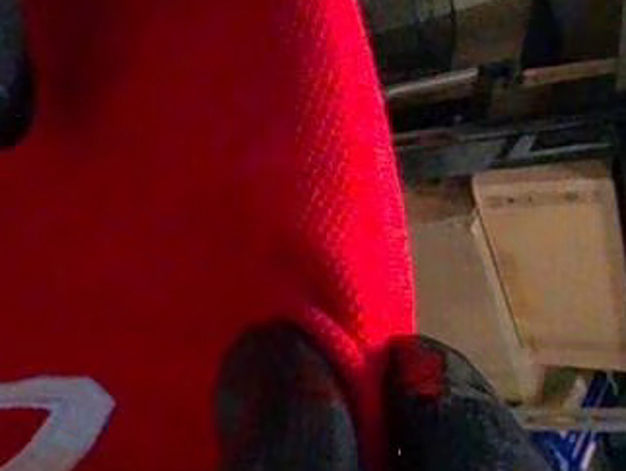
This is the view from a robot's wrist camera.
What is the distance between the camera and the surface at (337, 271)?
Roughly 85mm.
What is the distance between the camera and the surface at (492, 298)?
Roughly 1218mm.
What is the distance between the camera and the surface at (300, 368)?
Roughly 76mm.
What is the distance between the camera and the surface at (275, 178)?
Roughly 91mm.
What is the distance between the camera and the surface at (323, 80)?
Roughly 89mm.
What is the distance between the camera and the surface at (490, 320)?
Roughly 1243mm.
